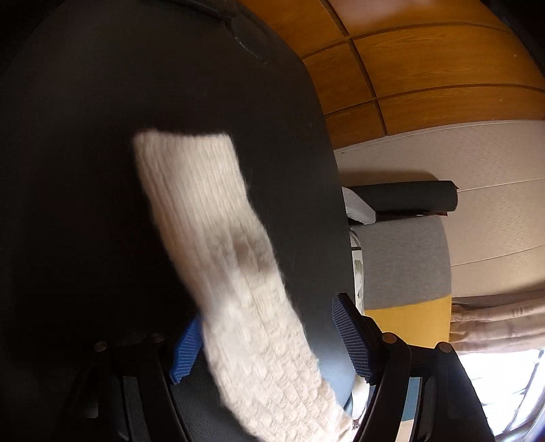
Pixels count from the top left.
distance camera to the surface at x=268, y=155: 20.9 cm
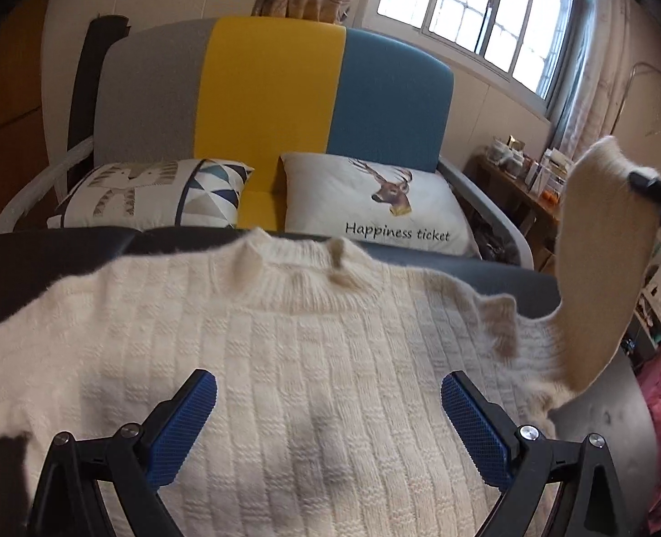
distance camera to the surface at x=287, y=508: 12.0 cm
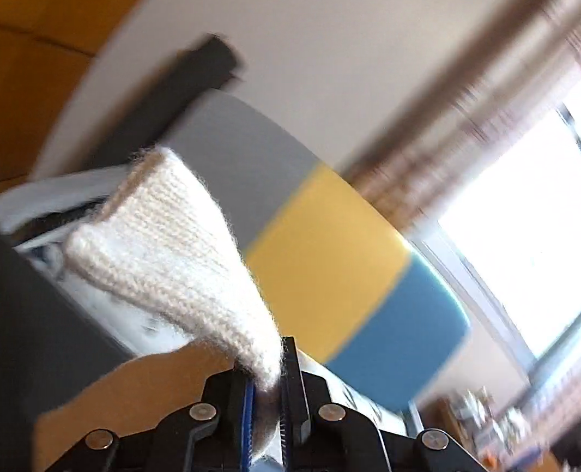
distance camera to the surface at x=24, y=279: 32.2 cm
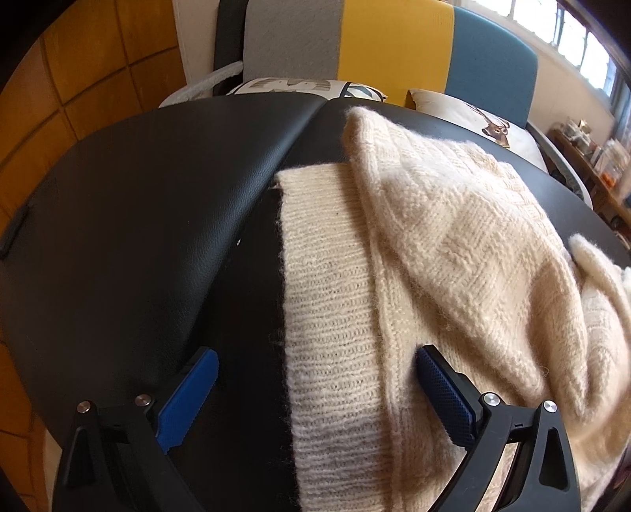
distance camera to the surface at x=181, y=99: 48.6 cm
